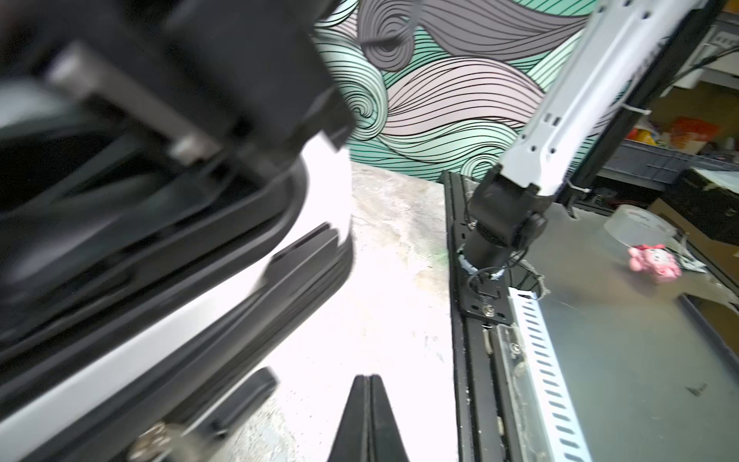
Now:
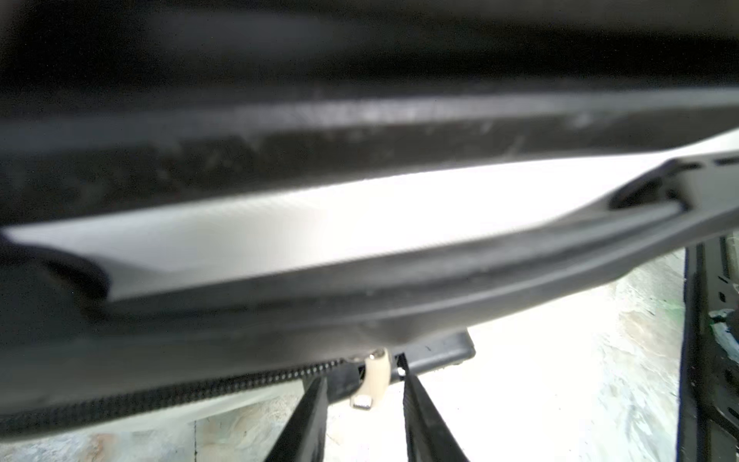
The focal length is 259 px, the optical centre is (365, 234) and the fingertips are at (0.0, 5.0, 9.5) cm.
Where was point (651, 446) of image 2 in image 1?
[438, 356]
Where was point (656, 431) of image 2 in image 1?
[440, 344]
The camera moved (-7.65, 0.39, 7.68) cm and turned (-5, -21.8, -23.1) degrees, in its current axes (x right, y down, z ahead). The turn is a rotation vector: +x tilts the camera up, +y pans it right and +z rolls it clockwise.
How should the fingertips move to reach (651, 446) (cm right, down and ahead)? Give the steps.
Match in image 1: (438, 356)
Lens distortion: small
Without the rotation = (438, 356) rotated by (5, 21.8, 23.1) degrees = (493, 388)
Parallax in x = 493 − 651 = -158 px
Pixels from centre = 493 − 365 = 128 px
Depth = (focal length × move right − pixels from centre × move ahead) ÷ parallax = (259 × (-7.65) − 128 × 7.68) ÷ (-158) = (-1981.35 − 983.04) ÷ (-158) = -2964.39 ÷ (-158) = 18.8 cm
Right of the camera ≈ 20.8 cm
Down from the camera ≈ 14.5 cm
Offset = (right, down, depth) − fingertips = (20.8, 14.5, 18.8) − (0.0, 5.0, 9.5) = (20.8, 9.5, 9.3) cm
Between the fingers? no
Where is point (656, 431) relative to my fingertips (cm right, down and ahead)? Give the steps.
Match in image 1: (440, 344)
Lens distortion: small
Without the rotation = (440, 344) rotated by (5, 21.8, 23.1) degrees = (501, 378)
Parallax in x = 501 − 656 = -155 px
Pixels from centre = 501 − 365 = 136 px
Depth = (focal length × move right − pixels from centre × move ahead) ÷ parallax = (259 × (-7.65) − 136 × 7.68) ÷ (-155) = (-1981.35 − 1044.48) ÷ (-155) = -3025.83 ÷ (-155) = 19.5 cm
Right of the camera ≈ 22.1 cm
Down from the camera ≈ 13.9 cm
Offset = (right, down, depth) − fingertips = (22.1, 13.9, 19.5) − (0.0, 5.0, 9.5) = (22.1, 8.9, 10.0) cm
Between the fingers? no
